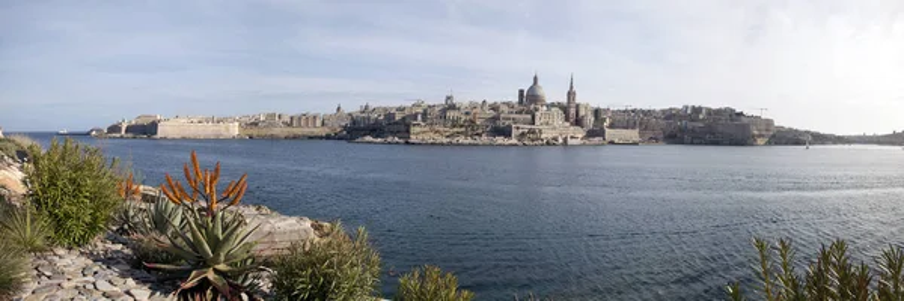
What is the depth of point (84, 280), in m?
5.04
